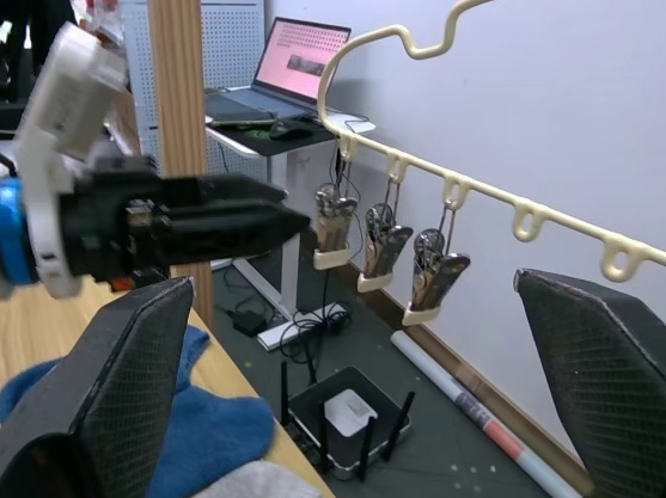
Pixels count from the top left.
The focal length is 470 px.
Query: Which object, the spot at column 85, row 271 or the power box near column 347, row 417, has more distance to the camera? Answer in a sentence.
Result: Of the spot at column 85, row 271 and the power box near column 347, row 417, the camera is farther from the power box near column 347, row 417.
Query: Quick one: how much further out is the spot at column 65, row 158 than the spot at column 617, row 330 in inches? Answer in a sentence.
Result: The depth gap between the spot at column 617, row 330 and the farther spot at column 65, row 158 is 4.5 inches.
Query: quick check: the spot at column 32, row 198 or the spot at column 592, row 434 closer to cam? Answer in a sentence.
Result: Between the spot at column 32, row 198 and the spot at column 592, row 434, the one more in the foreground is the spot at column 592, row 434.
Query: Give me the depth of the spot at column 211, row 385. I need it in inches. Answer in a sentence.
Result: The camera is separated from the spot at column 211, row 385 by 16.9 inches.
